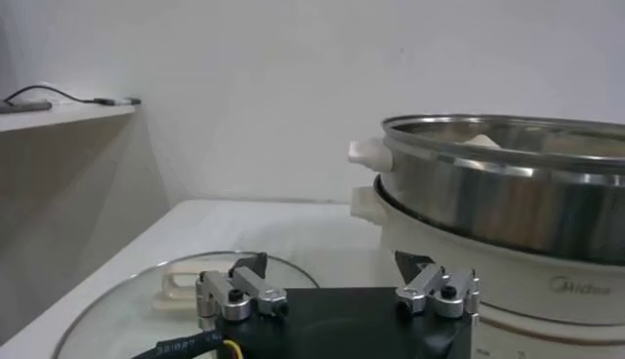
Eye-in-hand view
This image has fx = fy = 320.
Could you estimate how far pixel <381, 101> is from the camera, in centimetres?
About 64.9 centimetres from the camera.

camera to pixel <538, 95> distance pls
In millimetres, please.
Estimated at 626 millimetres.

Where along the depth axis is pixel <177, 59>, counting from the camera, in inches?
Its depth is about 25.5 inches.

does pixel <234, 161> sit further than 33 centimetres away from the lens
yep

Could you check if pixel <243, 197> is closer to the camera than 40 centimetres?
nope

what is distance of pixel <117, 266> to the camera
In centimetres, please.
46.9 centimetres.

